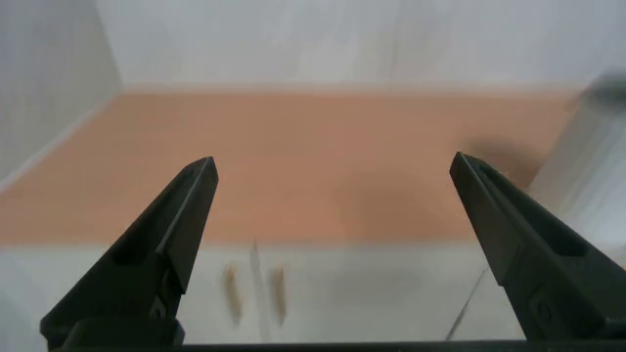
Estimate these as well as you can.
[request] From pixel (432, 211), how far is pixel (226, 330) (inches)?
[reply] ~20.6 in
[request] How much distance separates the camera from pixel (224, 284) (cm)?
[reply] Approximately 54.9 cm.
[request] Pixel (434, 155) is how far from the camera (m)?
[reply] Estimated at 0.602 m.
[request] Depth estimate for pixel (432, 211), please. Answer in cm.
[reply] 48.0 cm.
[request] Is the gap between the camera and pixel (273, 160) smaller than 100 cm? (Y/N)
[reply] Y.
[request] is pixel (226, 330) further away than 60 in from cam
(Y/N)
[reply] N.
